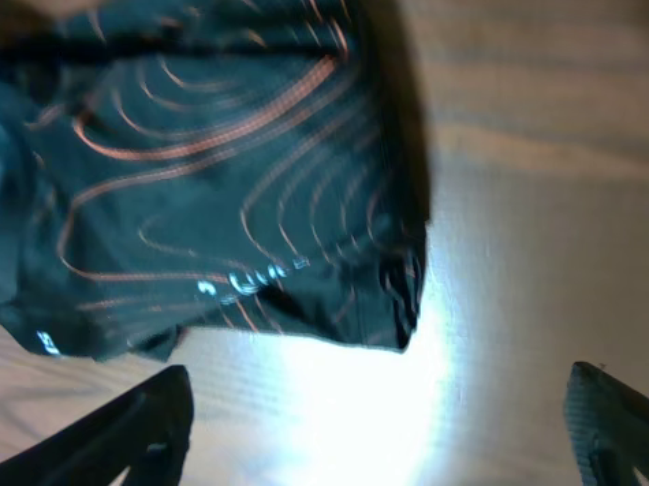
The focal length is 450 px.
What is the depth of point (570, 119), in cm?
18.8
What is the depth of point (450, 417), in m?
0.254
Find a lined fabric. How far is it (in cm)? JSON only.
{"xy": [205, 206], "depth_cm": 18.8}
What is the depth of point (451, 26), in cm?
18.3
